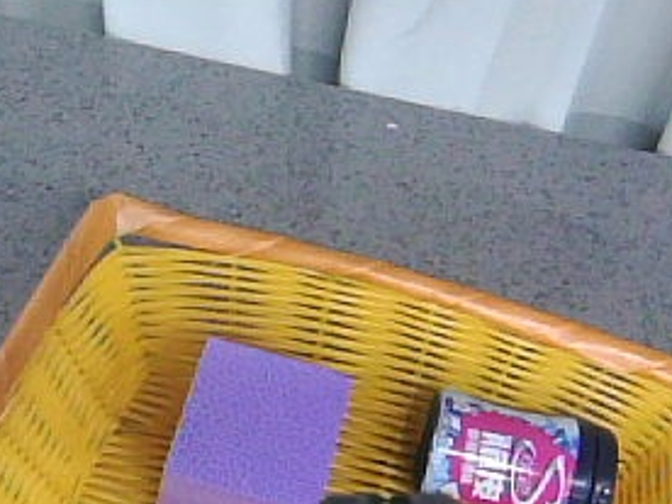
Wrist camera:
### Guess how far the purple block at pixel x=254, y=444 is from the lens. Measure in centimetres. Return JSON.
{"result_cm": 45.1}

### Okay, the jar at pixel x=522, y=466 versus the spot at x=1, y=278: which one's closer to the camera? Return JSON.
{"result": "jar at pixel x=522, y=466"}

### What's the depth to the spot at x=300, y=252 in centimetres? Return JSON.
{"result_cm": 50.8}

### The purple block at pixel x=254, y=444 from the jar at pixel x=522, y=466, distance in centimetres? Return JSON.
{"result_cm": 11.1}

### Straight-line distance, the spot at x=1, y=278 to the spot at x=276, y=312 in centimetres? Return JSON.
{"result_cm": 13.4}

### How far from the spot at x=300, y=252 is the spot at x=361, y=149 in centimetres? Return JSON.
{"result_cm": 13.8}

### From the camera, how far is the spot at x=665, y=149 in centimetres? Return JSON.
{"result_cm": 66.4}

### What distance separates the spot at x=361, y=149 from the camera in centimetres? Return JSON.
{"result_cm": 63.1}

